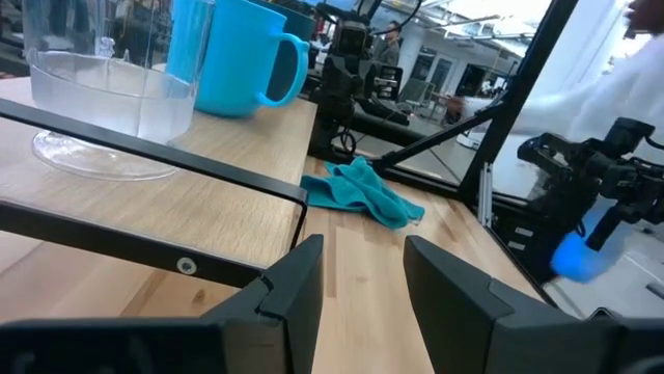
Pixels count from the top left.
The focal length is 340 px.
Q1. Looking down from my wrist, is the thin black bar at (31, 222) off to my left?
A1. yes

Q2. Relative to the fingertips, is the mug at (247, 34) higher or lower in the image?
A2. higher

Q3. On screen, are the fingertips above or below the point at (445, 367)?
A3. above

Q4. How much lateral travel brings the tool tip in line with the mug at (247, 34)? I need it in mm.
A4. left: 81

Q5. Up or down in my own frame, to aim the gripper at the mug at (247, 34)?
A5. up

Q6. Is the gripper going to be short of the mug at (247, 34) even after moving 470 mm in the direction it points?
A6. no

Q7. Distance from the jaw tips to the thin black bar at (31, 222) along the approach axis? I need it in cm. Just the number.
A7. 1.4

